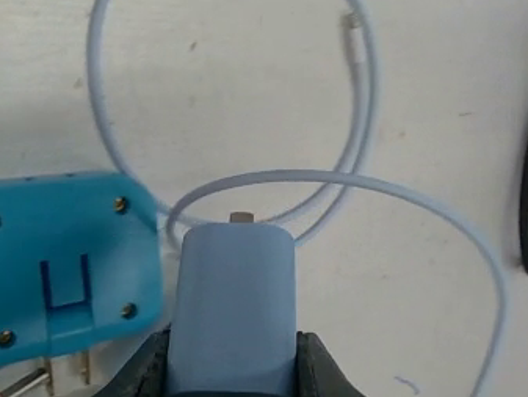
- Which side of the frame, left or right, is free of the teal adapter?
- right
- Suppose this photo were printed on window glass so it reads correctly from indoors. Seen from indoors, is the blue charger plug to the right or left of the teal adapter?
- right
